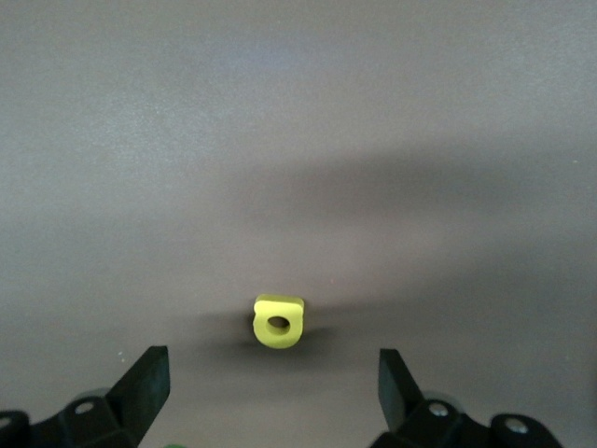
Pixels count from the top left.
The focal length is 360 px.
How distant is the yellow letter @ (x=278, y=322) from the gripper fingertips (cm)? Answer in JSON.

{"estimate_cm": 2.2}

